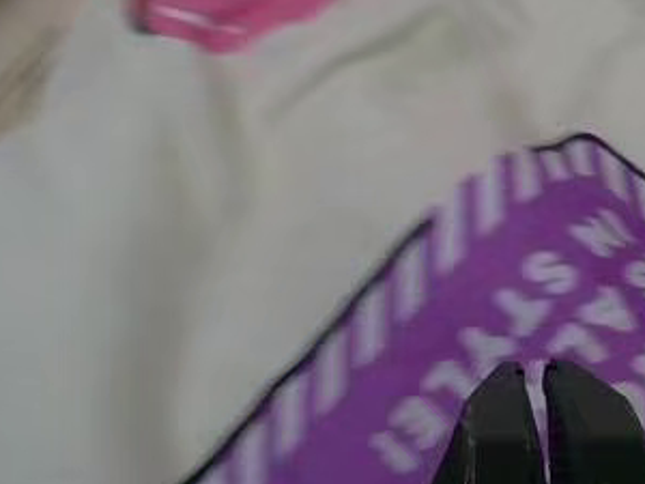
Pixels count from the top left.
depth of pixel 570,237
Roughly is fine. 7 in
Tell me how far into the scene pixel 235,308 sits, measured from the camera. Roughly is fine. 7 in
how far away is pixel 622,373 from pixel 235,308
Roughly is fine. 3 in
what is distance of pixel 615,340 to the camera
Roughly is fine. 6 in
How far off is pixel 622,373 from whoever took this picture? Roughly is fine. 6 in
